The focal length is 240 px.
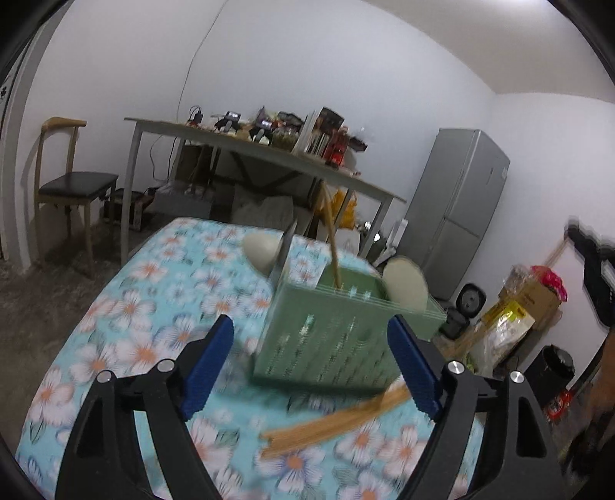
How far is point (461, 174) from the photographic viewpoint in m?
1.55

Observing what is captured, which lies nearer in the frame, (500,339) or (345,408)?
(345,408)

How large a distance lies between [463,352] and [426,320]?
124.3 centimetres

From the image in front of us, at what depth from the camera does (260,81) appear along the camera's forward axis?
158.2 centimetres

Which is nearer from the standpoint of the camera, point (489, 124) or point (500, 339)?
point (500, 339)

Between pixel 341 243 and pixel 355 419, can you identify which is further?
pixel 341 243

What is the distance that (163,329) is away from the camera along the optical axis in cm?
23.1

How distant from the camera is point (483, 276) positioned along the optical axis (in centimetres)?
178.6

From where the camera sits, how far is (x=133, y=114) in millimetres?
1128

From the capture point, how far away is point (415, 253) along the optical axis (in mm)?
1949

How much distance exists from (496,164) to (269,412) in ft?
7.69

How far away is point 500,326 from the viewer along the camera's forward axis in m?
1.12

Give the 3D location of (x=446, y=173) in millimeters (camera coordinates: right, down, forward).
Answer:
(1226, -758, 1727)

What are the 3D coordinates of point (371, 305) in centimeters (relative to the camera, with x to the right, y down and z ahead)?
(5.4, 3.8, 19.2)

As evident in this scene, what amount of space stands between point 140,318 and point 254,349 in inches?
5.73

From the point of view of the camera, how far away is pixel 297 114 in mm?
1750

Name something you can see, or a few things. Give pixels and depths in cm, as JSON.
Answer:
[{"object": "green caddy", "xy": [331, 331], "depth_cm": 20.0}]

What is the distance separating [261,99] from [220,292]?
1949 mm
